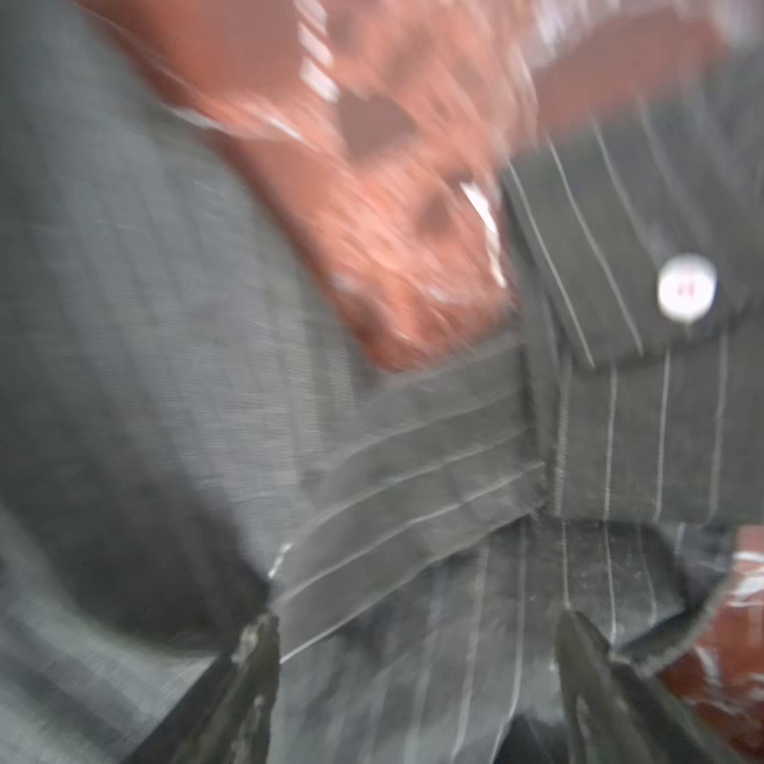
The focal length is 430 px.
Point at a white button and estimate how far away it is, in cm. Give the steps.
Position in the image: (687, 288)
Endpoints: (686, 254), (686, 325)
Span in the image = 325 − 254 = 71 px
Real span ≈ 1.7 cm
Distance = focal length × real span / span in the image = 430 × 1.7 / 71 = 10.3 cm
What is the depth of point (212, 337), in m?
0.145
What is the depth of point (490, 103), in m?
0.124
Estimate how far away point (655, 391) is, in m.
0.111
